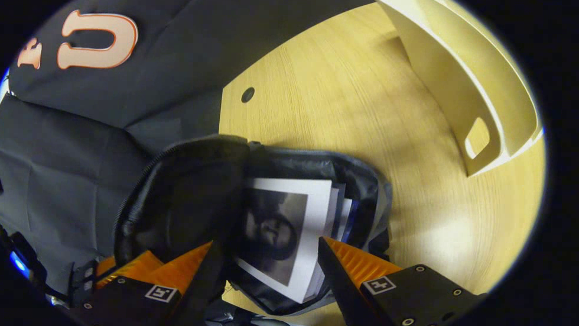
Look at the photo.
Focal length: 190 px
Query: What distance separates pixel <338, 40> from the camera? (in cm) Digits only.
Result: 35.8
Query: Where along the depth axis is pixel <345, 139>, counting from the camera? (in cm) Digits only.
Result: 30.7
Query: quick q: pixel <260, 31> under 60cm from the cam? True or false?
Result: true
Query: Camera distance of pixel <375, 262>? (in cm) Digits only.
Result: 10.0
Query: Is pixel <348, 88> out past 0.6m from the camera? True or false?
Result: false
